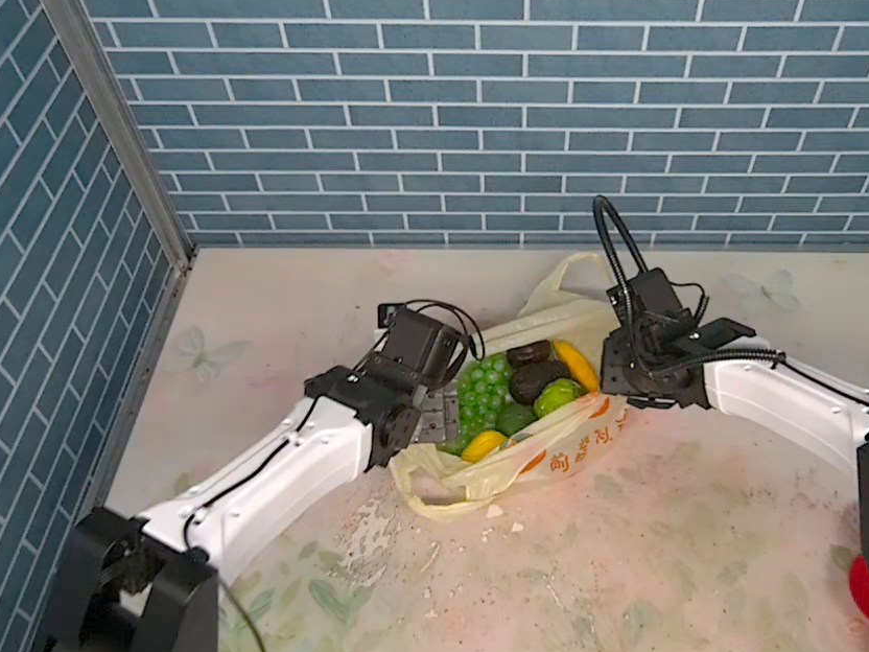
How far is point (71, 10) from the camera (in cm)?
93.4
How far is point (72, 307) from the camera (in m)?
0.980
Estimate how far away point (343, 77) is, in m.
1.036
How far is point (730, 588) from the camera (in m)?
0.892
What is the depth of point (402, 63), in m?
1.016
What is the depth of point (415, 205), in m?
1.200
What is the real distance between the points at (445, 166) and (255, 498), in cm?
73.9
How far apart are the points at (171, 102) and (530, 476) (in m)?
0.706
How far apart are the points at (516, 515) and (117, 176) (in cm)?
74.1
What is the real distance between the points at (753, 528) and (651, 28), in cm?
63.7
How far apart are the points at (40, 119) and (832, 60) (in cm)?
99.2
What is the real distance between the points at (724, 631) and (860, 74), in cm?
73.6
